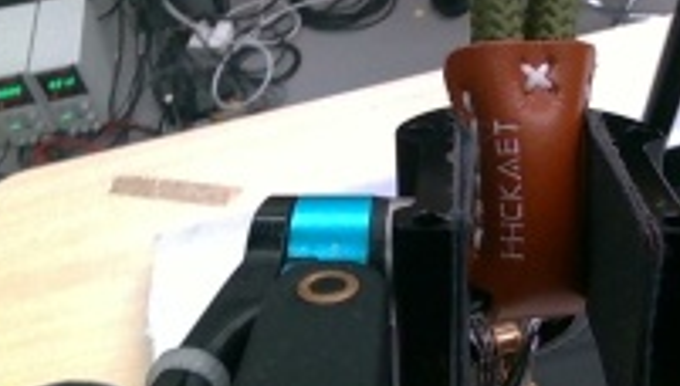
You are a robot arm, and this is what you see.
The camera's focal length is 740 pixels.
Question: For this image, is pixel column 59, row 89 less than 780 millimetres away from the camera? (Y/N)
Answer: N

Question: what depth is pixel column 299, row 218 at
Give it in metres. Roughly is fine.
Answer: 0.09 metres

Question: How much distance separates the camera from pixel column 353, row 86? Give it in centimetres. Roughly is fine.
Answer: 144 centimetres

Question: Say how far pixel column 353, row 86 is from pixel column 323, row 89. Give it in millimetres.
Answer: 60 millimetres

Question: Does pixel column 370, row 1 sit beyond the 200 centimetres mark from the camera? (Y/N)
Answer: N

